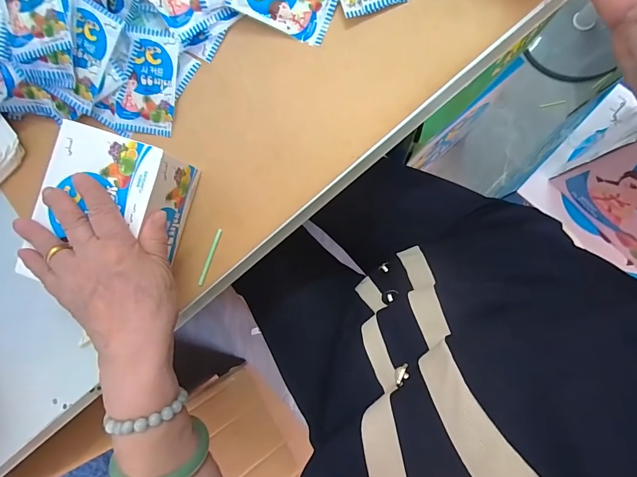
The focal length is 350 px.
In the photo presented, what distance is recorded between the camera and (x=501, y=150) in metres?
0.932

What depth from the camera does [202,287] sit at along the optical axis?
0.355 m

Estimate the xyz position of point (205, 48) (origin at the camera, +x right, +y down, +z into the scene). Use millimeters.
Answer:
(-121, -203, 369)

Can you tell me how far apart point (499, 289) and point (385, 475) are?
0.542 ft

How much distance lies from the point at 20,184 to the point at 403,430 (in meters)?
0.470

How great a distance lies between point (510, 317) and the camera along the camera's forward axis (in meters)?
0.223

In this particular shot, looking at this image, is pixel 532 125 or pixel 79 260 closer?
pixel 79 260

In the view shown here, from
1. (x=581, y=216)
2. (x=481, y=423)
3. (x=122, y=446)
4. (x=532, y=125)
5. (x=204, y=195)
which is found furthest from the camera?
(x=532, y=125)

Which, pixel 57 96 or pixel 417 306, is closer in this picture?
pixel 417 306

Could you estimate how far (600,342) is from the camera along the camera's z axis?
17.2cm

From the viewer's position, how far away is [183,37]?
35.6cm

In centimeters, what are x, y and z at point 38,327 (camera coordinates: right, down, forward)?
(-34.9, 11.0, 43.1)

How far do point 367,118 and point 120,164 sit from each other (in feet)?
0.755

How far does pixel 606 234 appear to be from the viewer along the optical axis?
675mm

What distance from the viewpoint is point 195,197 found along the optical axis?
361 millimetres

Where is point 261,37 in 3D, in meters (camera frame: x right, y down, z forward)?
(-0.060, -0.212, 0.364)

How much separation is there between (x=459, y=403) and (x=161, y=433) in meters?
0.221

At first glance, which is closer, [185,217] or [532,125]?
[185,217]

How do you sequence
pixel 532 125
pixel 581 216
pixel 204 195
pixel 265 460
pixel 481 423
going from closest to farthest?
pixel 481 423 → pixel 204 195 → pixel 265 460 → pixel 581 216 → pixel 532 125

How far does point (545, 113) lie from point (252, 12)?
90.5cm

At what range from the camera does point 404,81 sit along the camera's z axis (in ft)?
1.111

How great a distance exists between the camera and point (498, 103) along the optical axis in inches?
38.66

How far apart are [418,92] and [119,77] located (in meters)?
0.308
